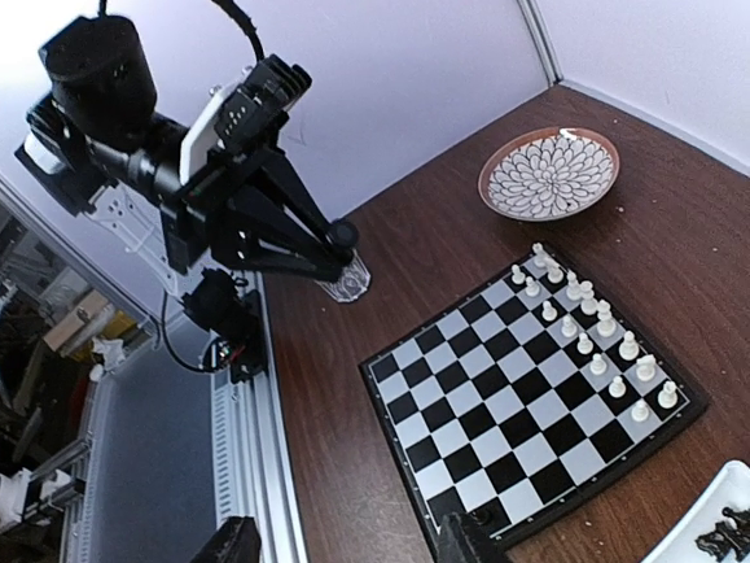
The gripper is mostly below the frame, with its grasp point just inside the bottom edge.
Would the pawn near column 667, row 397 remain out ahead of the end effector after it moves 9 cm forward? Return a boolean.

true

In order to align with the board near column 507, row 435, should the arm translate left or right?

right

From the wrist camera view, is the pawn near column 667, row 397 on the gripper's left side? Return a boolean.

false

how far forward must the claw go to be level with the board near column 507, row 435
Measure in centimetres.

24

